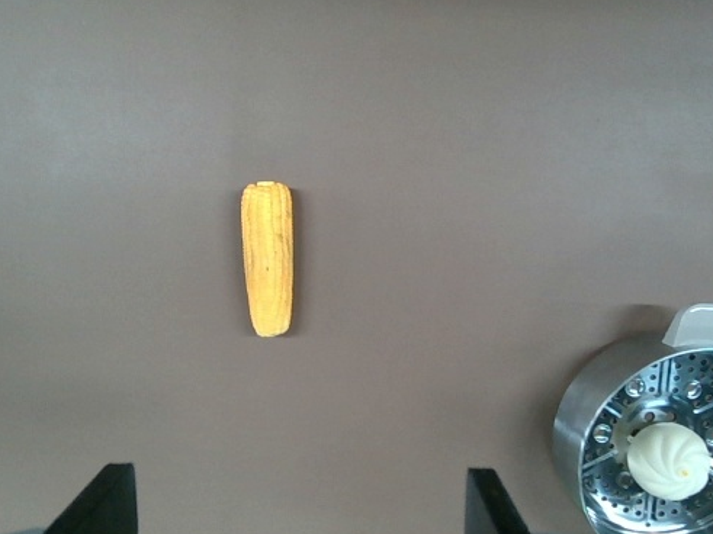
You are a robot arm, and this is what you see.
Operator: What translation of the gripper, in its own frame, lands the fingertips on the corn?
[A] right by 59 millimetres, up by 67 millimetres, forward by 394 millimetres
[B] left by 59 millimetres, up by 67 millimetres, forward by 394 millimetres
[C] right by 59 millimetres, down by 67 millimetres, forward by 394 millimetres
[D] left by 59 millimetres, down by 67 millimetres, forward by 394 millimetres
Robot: B
